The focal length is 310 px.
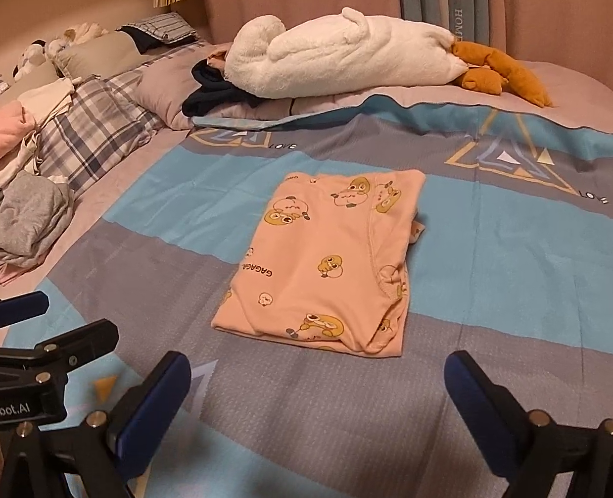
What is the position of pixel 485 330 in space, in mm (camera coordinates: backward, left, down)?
(-224, -154, 69)

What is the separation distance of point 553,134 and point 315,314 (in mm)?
505

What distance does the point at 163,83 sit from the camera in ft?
2.587

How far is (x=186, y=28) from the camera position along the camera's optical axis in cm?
114.0

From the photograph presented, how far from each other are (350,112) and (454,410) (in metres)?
0.531

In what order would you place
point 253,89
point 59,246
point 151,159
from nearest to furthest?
1. point 59,246
2. point 253,89
3. point 151,159

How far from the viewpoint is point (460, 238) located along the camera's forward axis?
1.017 feet

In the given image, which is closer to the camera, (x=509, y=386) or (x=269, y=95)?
(x=509, y=386)

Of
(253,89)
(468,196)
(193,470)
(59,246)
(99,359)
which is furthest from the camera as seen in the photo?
(253,89)

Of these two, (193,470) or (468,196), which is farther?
(468,196)

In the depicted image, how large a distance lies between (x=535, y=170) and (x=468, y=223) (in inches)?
8.64

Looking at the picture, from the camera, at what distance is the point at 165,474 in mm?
172

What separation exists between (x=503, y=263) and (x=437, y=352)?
0.133 metres

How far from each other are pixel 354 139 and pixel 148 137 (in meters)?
0.685

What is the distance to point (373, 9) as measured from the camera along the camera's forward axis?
3.098 feet

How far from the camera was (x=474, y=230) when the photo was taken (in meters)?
0.315

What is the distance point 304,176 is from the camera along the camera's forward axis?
387mm

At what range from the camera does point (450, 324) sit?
0.237 meters

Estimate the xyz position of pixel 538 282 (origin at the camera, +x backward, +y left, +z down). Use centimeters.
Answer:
(-24.4, -23.5, 3.1)

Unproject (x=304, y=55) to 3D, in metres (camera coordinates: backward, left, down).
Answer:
(-0.521, 0.009, -0.387)

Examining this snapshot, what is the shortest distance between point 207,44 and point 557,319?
4.972 feet

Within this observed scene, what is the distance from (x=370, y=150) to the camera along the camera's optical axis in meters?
0.493

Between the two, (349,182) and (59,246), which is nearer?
(349,182)
